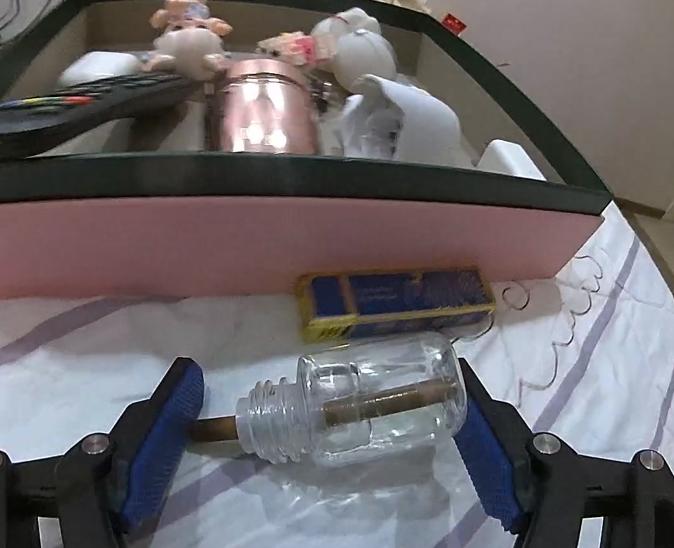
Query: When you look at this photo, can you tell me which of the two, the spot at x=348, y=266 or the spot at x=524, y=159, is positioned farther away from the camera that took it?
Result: the spot at x=524, y=159
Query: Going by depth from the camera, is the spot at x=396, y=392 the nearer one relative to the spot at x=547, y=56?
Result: yes
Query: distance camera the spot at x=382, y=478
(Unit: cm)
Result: 11.1 cm
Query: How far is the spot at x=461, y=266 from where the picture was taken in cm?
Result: 15.8 cm
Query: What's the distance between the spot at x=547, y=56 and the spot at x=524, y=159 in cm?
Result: 141.3 cm
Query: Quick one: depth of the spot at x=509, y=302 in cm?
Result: 17.2 cm
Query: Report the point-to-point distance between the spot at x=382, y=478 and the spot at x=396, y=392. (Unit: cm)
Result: 3.5 cm
